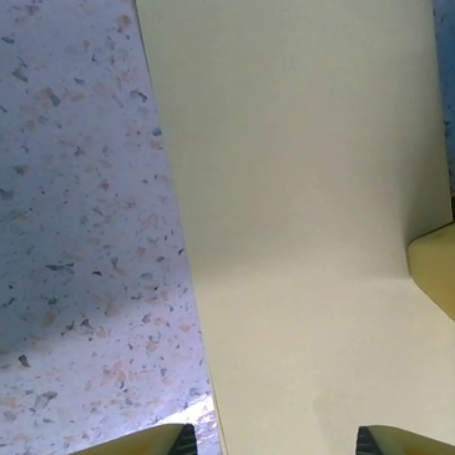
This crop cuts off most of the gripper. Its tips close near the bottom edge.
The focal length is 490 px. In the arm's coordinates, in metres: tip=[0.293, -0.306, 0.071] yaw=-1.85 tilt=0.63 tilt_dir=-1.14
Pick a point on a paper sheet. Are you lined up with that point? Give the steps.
Paper sheet: at (296, 80)
Going straight down, the gripper lands at: (181, 369)
Error right in the image ≈ 0.038 m
Error up in the image ≈ 0.089 m
Image right, in the arm's axes = (cos(yaw), sin(yaw)) = (cos(-1.85), sin(-1.85)) = (-0.276, -0.961)
Image up, in the arm's axes = (-sin(yaw), cos(yaw)) = (0.961, -0.276)
Move = error right · image right + error up · image up = 0.038 · (-0.276, -0.961) + 0.089 · (0.961, -0.276) = (0.075, -0.061) m
Goal = tip + move = (0.293, -0.306) + (0.075, -0.061) = (0.368, -0.367) m
Length of the move = √(0.075² + (-0.061)²) = 0.097 m
Lined up (within 0.02 m)? 0.097 ≥ 0.02, so no
